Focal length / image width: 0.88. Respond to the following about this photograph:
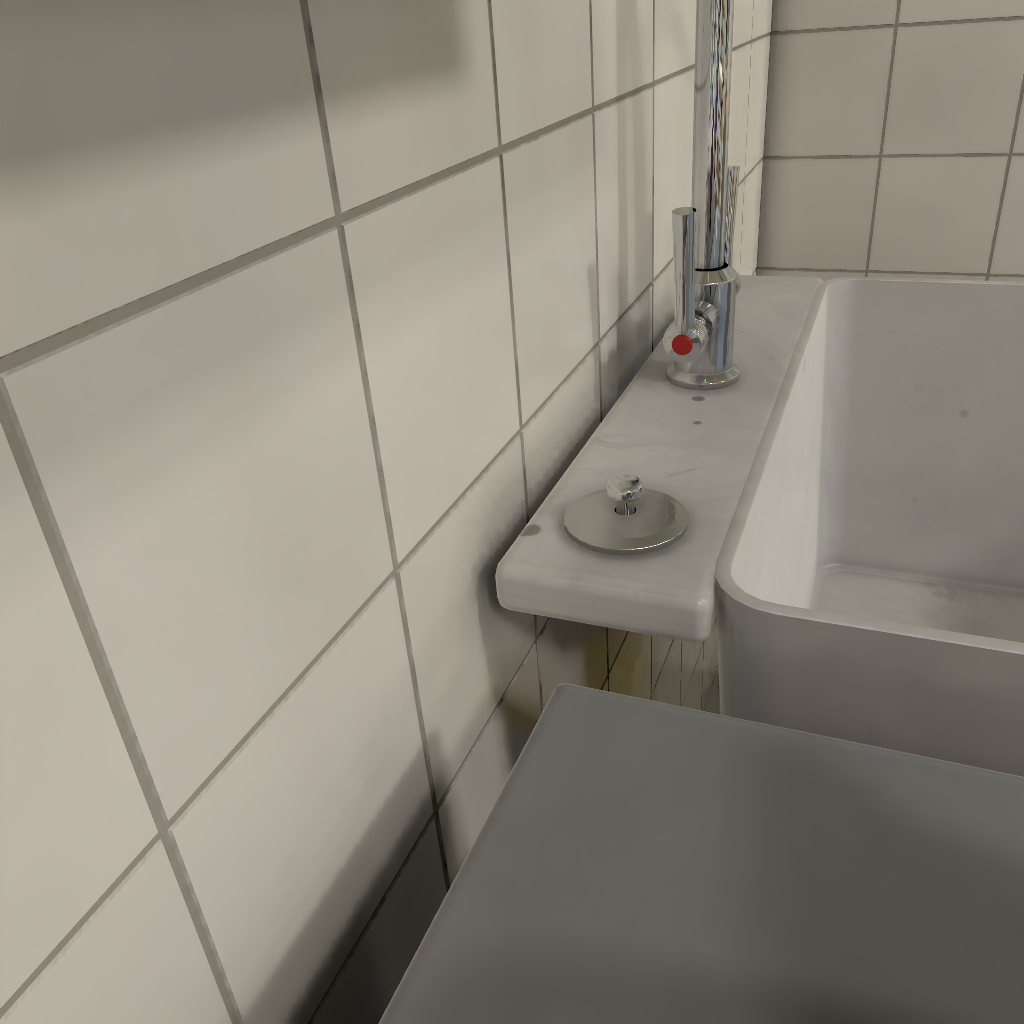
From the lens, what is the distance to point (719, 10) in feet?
1.783

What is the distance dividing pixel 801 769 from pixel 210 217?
0.284 metres

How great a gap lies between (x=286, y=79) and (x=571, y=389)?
32.8 centimetres

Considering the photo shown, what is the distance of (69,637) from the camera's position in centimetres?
23.4

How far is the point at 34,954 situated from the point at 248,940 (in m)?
0.103

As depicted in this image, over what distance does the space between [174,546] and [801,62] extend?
1.164m

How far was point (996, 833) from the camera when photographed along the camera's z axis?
1.033 feet

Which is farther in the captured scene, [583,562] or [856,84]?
[856,84]

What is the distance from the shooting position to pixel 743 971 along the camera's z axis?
27.8cm

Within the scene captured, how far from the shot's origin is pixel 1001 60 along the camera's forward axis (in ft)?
3.537

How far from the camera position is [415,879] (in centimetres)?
45.8

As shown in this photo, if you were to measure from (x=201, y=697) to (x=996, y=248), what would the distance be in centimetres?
121.7

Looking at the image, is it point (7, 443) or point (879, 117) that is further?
point (879, 117)

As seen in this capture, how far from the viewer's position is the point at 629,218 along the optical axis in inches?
26.19

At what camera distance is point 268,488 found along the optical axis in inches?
11.99

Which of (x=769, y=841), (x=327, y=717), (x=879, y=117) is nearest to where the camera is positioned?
(x=769, y=841)

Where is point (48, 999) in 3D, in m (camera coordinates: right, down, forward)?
(-0.125, 0.131, 0.243)

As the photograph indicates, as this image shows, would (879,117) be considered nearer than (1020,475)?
No

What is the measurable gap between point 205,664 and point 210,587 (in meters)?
0.025

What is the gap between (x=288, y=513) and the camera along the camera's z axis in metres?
0.317

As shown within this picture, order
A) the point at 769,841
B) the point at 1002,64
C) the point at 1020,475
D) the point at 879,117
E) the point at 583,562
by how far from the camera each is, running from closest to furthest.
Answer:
1. the point at 769,841
2. the point at 583,562
3. the point at 1020,475
4. the point at 1002,64
5. the point at 879,117

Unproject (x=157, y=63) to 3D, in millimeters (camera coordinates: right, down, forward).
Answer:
(-93, -118, 237)

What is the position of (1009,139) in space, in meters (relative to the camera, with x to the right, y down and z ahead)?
(0.612, -0.458, 1.113)
